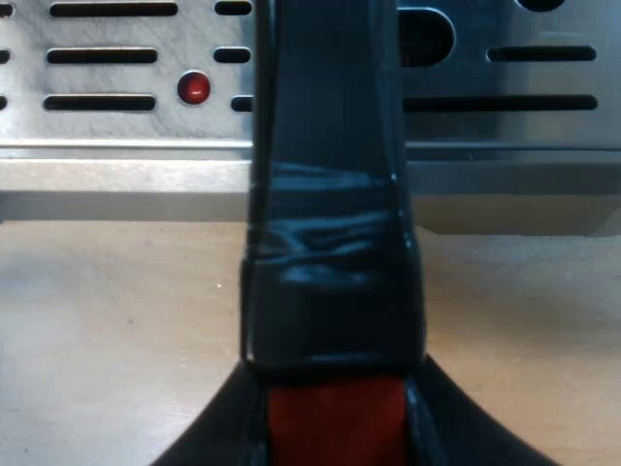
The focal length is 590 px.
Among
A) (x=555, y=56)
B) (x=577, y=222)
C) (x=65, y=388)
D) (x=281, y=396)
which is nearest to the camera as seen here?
(x=281, y=396)

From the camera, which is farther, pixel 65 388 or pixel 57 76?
pixel 65 388

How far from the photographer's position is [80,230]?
0.247 metres

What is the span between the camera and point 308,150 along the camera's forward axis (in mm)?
89

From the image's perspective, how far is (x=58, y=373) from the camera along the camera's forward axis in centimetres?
24.3

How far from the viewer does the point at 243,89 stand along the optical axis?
0.629 feet

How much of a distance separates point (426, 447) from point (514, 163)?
0.130 metres

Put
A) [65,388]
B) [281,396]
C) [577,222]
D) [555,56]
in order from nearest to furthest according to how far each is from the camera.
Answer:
[281,396], [555,56], [577,222], [65,388]

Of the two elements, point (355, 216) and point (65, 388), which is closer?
point (355, 216)

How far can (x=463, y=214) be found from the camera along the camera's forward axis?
0.685ft

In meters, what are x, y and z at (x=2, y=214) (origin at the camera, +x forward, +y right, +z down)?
(0.218, -0.116, -0.011)

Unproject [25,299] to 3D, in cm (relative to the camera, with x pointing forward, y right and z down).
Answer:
(24.6, -12.1, 2.3)

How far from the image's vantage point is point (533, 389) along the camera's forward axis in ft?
0.778

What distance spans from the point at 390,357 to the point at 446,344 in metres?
0.162

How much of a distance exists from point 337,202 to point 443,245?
0.162 metres

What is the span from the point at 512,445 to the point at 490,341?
17.2 centimetres

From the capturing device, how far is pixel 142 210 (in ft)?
0.704

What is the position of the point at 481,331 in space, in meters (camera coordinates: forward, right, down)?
(0.239, 0.065, 0.035)

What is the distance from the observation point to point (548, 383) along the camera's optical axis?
0.237m

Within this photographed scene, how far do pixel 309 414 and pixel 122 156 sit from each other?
13.5 centimetres

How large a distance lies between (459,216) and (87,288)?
0.152 m

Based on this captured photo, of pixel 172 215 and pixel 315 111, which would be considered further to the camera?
pixel 172 215

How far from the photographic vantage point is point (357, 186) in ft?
0.288
